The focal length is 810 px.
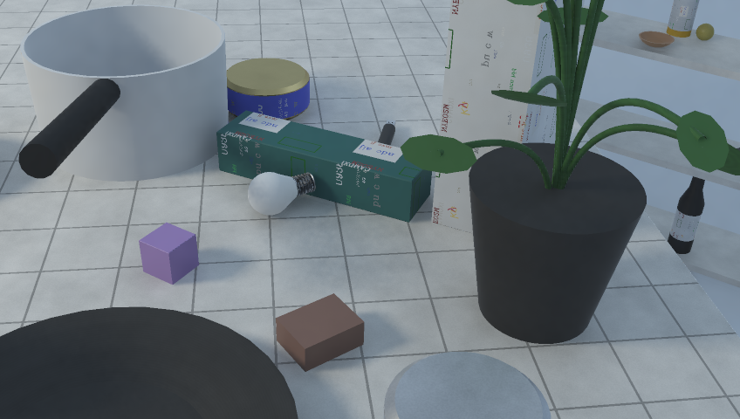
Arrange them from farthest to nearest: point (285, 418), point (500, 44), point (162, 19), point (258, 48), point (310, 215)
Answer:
point (258, 48), point (162, 19), point (310, 215), point (500, 44), point (285, 418)

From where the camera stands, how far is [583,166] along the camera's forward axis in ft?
1.73

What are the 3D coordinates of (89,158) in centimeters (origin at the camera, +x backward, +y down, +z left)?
(-67.0, -4.2, 23.3)

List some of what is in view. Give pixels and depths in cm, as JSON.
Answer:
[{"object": "block", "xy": [168, 253], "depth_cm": 55.2}, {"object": "bulb", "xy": [277, 191], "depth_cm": 62.5}, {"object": "plug", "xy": [387, 133], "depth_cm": 74.3}, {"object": "pot", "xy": [143, 107], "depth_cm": 64.7}]

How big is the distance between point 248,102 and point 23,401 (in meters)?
0.38

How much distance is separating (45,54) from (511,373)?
0.56 m

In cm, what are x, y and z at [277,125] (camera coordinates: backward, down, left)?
(-69.2, -7.2, 8.0)

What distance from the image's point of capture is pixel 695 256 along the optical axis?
6.698 ft

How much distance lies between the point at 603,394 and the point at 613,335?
57 millimetres

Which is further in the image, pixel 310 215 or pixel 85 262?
pixel 310 215

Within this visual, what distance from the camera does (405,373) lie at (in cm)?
33.1

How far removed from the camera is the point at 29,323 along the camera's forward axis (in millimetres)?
529

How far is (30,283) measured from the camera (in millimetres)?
563

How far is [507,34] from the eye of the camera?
540 millimetres

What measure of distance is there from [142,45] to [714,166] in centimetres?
59.6

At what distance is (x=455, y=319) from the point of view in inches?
21.51

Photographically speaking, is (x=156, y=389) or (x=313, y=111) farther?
(x=313, y=111)

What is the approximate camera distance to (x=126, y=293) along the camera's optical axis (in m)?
0.56
